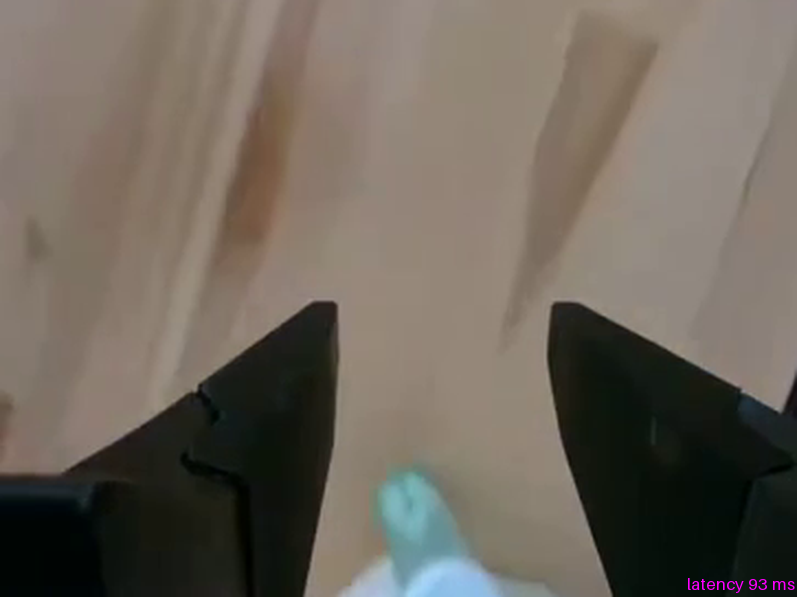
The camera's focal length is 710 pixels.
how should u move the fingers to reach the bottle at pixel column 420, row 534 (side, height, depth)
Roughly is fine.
Looks like 0 centimetres left, 14 centimetres down and 10 centimetres forward.
